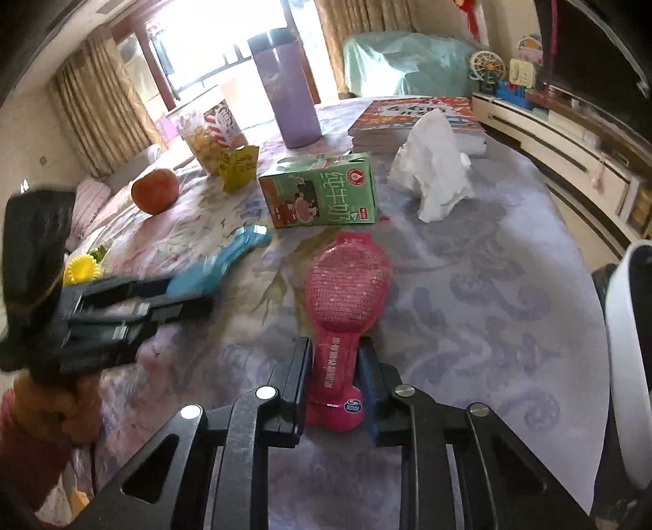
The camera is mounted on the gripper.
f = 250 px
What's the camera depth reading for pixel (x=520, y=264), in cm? ~11.7 cm.
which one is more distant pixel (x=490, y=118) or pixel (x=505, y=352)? Pixel (x=490, y=118).
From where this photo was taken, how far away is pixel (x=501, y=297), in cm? ~11.1 cm.
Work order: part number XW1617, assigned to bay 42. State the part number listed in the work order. The part number is XW1617.
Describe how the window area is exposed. Very bright and overexposed.
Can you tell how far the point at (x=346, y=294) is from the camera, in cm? ~11.6 cm.
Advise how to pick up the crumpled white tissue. Pinch it lightly so it doesn't tear.
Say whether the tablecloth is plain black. No, it's patterned.
